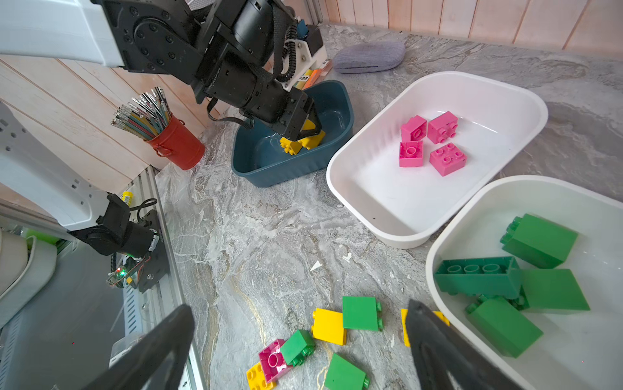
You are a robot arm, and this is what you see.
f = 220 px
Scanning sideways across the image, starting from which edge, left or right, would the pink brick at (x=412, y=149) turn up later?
left
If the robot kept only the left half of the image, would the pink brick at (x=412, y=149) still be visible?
no
